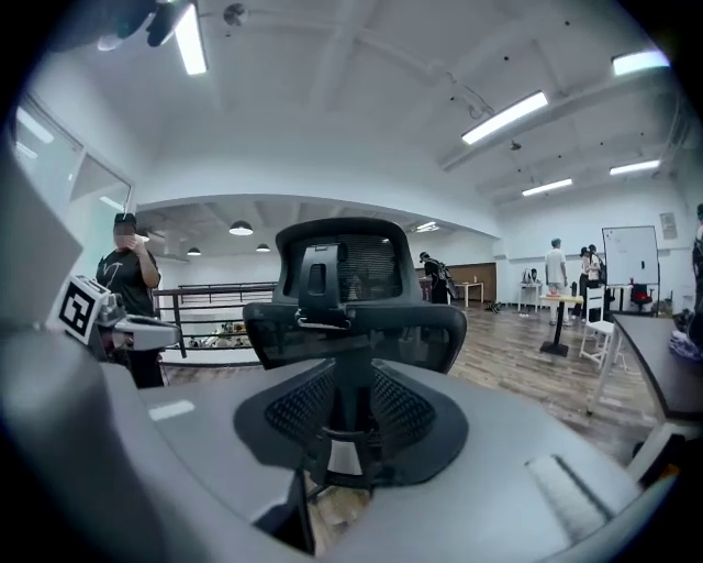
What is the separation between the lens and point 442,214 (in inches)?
119.49

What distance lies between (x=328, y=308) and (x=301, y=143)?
9.090 ft

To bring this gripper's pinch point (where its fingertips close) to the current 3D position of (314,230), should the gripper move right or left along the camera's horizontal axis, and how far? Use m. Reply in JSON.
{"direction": "left", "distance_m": 0.067}

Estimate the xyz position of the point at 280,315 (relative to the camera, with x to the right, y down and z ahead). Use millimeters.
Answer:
(-152, 73, 323)

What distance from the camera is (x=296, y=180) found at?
1.99 metres

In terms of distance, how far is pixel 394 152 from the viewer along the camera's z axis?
8.435ft

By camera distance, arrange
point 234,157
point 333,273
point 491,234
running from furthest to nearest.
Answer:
point 491,234, point 234,157, point 333,273

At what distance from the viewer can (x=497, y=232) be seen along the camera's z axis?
4.04m

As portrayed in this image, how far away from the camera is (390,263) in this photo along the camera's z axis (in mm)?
316

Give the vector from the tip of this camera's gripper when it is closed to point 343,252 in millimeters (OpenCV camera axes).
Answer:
(-11, -100, 175)

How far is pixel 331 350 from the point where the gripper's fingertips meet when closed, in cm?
22.3

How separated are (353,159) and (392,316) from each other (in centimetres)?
282.1

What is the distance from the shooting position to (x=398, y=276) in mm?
318

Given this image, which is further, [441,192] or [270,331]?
[441,192]

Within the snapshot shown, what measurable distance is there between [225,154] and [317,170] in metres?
1.34

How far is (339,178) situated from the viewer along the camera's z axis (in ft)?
7.29

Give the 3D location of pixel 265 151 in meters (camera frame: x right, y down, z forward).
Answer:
(-1.227, -1.784, 1.791)

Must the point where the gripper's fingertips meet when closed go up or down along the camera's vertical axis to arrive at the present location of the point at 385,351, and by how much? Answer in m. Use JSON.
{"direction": "down", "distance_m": 0.085}

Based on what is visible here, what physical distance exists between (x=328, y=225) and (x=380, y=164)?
2941mm

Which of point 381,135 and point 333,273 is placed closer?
point 333,273

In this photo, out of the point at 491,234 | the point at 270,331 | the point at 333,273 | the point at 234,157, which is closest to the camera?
the point at 333,273

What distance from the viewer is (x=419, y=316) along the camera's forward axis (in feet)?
0.90

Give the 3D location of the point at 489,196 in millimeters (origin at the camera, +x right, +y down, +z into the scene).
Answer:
(3810, -2344, 3580)

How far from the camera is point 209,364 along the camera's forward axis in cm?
154.4

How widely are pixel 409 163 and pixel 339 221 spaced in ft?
11.20

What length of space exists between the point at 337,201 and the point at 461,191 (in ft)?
10.60
